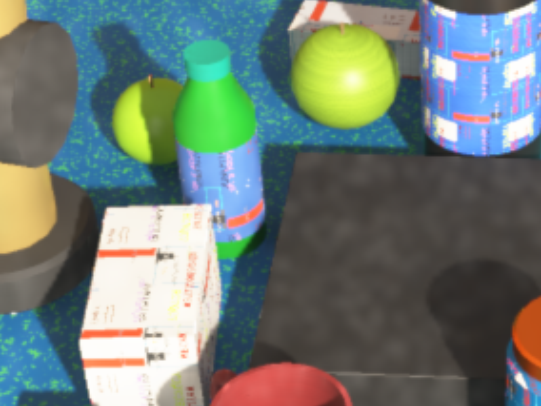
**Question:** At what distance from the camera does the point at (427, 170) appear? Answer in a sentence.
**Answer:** The camera's distance to the point at (427, 170) comes out to 1.154 metres.

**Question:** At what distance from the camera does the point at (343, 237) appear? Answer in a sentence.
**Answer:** The camera's distance to the point at (343, 237) comes out to 1.105 metres.

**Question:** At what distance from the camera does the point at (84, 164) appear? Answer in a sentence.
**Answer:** The camera's distance to the point at (84, 164) comes out to 1.267 metres.

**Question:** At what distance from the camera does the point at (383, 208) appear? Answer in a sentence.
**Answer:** The camera's distance to the point at (383, 208) comes out to 1.125 metres.

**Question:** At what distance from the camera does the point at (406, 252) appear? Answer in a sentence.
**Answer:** The camera's distance to the point at (406, 252) comes out to 1.087 metres.

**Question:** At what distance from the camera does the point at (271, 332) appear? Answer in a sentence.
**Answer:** The camera's distance to the point at (271, 332) comes out to 1.038 metres.

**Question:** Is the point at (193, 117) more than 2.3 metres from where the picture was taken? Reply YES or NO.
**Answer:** NO

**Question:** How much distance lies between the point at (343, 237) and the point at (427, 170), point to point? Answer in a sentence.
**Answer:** Measured point to point, the point at (343, 237) and the point at (427, 170) are 0.090 metres apart.

